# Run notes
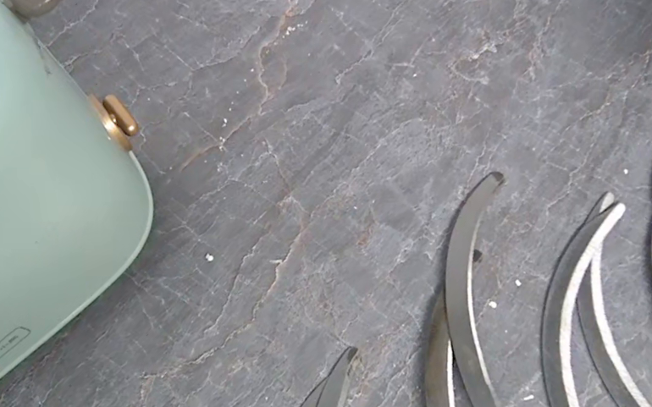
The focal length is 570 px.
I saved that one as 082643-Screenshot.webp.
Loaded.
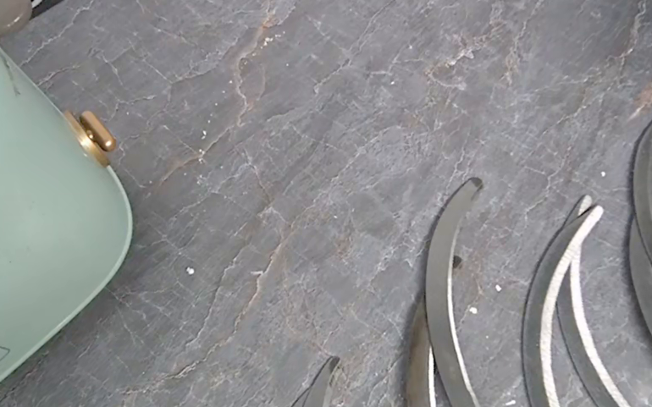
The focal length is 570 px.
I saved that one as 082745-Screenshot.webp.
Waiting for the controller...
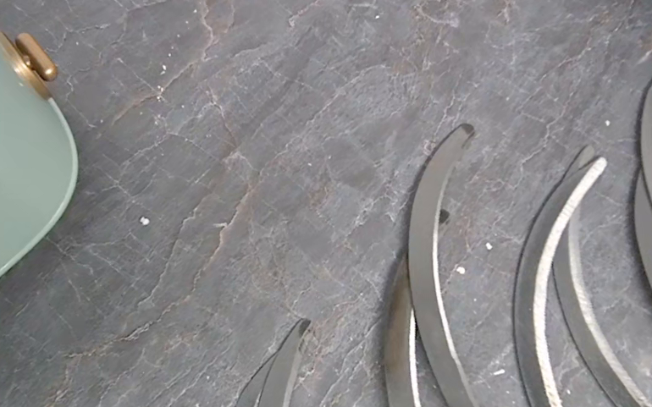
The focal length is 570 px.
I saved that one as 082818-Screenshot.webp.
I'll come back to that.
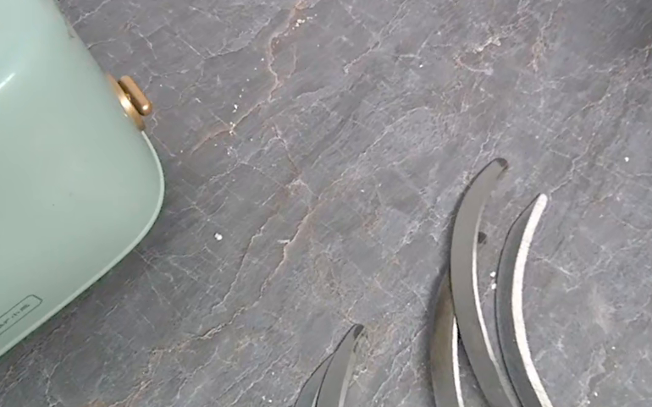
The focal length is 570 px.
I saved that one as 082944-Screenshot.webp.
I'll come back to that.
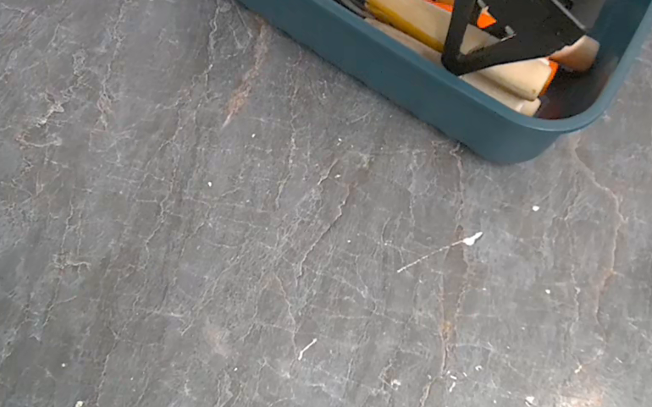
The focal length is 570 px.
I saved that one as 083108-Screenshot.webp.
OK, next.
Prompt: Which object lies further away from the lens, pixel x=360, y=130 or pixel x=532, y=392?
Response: pixel x=360, y=130

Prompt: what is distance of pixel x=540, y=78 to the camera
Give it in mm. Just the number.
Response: 370

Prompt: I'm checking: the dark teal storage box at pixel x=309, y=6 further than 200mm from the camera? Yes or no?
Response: Yes

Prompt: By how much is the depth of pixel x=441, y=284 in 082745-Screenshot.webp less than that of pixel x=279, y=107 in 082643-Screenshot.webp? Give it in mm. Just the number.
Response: 55

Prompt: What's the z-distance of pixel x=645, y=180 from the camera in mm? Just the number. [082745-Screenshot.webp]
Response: 358

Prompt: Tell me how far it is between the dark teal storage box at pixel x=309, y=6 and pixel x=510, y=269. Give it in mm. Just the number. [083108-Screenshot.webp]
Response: 213

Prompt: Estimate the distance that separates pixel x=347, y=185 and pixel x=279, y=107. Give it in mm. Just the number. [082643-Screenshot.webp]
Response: 73

